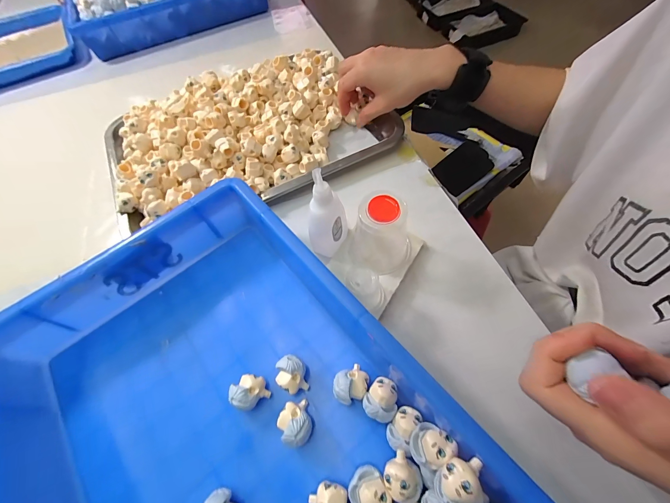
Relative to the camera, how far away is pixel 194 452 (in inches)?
8.39

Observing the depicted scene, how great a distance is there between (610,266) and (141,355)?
16.03 inches

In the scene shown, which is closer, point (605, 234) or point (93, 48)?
point (605, 234)

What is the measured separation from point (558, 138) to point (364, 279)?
0.249 m

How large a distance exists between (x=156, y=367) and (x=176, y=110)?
0.295 m

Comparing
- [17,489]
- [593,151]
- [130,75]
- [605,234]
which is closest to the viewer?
[17,489]

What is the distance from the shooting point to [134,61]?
0.535 meters

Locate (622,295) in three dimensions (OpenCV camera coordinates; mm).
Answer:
(230, 35, 232)

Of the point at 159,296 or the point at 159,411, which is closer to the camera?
the point at 159,411

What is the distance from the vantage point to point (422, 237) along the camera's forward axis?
29.8cm

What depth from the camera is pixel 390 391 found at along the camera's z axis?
0.681 feet

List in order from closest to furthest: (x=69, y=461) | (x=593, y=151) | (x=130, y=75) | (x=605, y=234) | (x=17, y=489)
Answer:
(x=17, y=489), (x=69, y=461), (x=605, y=234), (x=593, y=151), (x=130, y=75)

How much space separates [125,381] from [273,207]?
8.33 inches

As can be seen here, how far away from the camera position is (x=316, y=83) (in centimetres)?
39.7

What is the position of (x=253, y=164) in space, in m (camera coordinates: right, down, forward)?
(-0.091, -0.097, 0.324)

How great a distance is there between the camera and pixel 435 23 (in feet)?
6.113

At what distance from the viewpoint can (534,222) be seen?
0.833 meters

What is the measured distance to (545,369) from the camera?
0.466 feet

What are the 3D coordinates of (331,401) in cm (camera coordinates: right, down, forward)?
(-0.2, 11.7, 22.6)

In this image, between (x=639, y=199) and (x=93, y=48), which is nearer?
(x=639, y=199)

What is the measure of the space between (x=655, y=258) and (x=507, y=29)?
2.206 meters

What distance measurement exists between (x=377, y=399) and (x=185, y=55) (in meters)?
0.644

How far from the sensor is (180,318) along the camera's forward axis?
271 mm
